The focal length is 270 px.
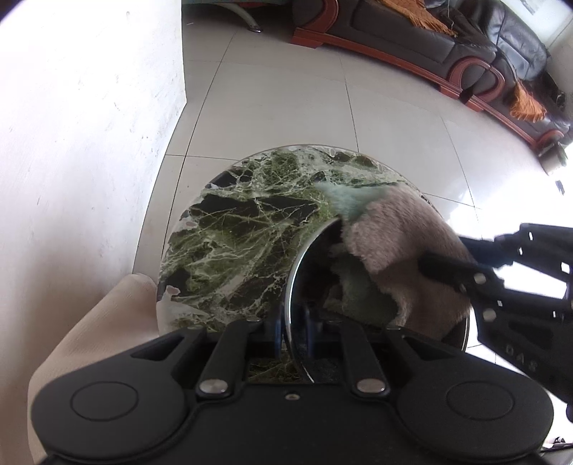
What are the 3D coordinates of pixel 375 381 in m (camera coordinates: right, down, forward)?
(0.021, 0.035, 0.060)

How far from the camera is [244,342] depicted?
84 millimetres

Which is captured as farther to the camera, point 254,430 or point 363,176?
point 363,176

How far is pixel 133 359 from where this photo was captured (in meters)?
0.064

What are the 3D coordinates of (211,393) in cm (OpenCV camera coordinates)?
(-2.0, 3.6, 5.5)

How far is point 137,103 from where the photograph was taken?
48.2 cm

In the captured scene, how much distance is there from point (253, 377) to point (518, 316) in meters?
0.166

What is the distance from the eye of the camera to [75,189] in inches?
12.69

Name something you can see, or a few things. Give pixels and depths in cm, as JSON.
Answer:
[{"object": "tiled floor", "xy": [287, 107], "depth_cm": 96.7}, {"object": "shiny steel bowl", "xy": [312, 272], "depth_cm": 14.1}, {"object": "round green marble table", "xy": [233, 233], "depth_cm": 20.4}, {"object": "white wall", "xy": [90, 125], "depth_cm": 32.3}, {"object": "cream cushion", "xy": [100, 322], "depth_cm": 27.5}]

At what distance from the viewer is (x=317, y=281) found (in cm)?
14.2

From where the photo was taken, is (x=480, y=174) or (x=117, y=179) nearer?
(x=117, y=179)

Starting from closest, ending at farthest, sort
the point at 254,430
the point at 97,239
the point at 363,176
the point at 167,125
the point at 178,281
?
the point at 254,430 < the point at 178,281 < the point at 363,176 < the point at 97,239 < the point at 167,125

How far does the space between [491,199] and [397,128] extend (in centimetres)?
61.7

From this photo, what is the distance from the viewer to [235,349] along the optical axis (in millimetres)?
79

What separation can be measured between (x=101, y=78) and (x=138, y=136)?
241 millimetres

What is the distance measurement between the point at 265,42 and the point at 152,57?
0.950m

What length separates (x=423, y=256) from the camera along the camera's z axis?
0.158 meters

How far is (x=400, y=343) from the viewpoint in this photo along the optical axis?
0.082 m
